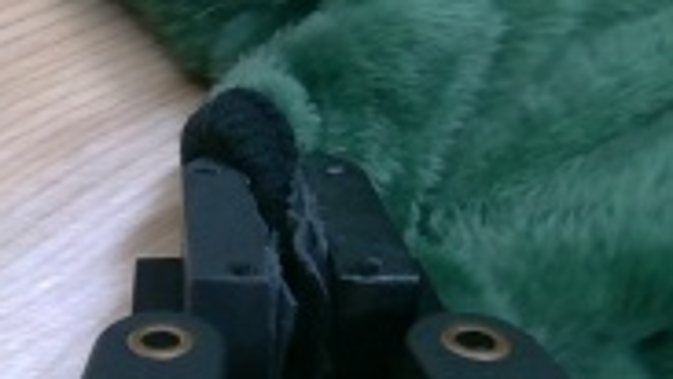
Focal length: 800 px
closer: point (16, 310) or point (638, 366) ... Point (16, 310).
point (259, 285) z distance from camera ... 8 cm.
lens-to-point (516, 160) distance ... 12 cm.
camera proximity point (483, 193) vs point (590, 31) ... Point (483, 193).
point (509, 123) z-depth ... 12 cm.
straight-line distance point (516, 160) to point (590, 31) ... 3 cm.
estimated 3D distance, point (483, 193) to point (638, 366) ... 4 cm.
